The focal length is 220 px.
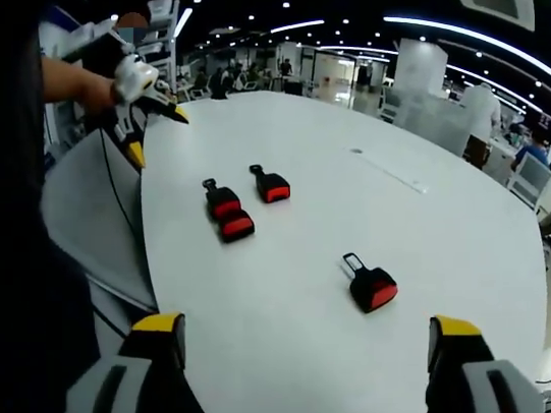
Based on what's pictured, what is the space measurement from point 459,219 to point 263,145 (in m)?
0.574

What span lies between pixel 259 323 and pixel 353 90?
241.04 inches

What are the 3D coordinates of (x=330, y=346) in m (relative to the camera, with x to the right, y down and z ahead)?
(0.057, 0.151, 0.192)

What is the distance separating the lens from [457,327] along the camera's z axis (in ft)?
0.198

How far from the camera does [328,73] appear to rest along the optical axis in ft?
16.991

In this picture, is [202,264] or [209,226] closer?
[202,264]

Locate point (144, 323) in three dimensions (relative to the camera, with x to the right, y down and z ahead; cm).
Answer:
(-6.7, 5.6, 8.0)

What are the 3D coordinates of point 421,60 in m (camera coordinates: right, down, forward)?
(3.327, -3.674, 3.388)

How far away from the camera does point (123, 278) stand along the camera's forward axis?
23.8cm

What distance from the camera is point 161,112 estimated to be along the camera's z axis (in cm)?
35.2

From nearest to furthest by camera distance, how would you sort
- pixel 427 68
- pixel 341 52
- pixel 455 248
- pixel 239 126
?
pixel 455 248 → pixel 239 126 → pixel 427 68 → pixel 341 52

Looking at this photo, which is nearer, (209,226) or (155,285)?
(155,285)

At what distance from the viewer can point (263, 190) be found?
40.2cm

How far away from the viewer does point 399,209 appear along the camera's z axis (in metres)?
0.390

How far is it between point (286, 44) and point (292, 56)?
0.507m

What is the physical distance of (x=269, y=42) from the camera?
16.522 ft

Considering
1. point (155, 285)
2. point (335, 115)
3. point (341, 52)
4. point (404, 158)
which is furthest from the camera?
point (341, 52)

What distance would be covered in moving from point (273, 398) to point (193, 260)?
0.212 meters

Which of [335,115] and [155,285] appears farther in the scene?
[335,115]

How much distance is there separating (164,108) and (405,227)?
1.679 ft

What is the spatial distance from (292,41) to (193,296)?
7132 millimetres

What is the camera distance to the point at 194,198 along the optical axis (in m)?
0.414

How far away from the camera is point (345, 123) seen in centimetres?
91.0
